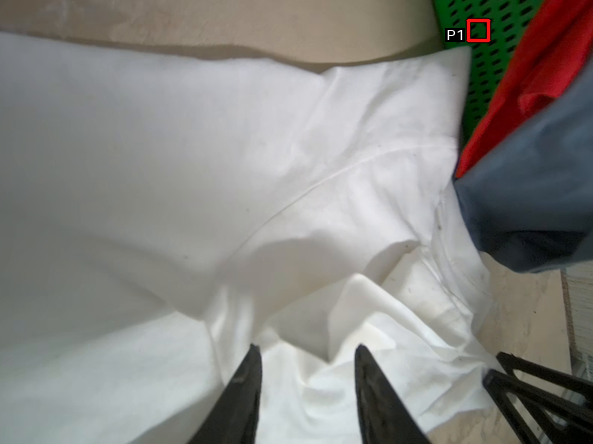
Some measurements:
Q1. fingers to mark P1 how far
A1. Straight-line range from the fingertips to mark P1: 26.0 cm.

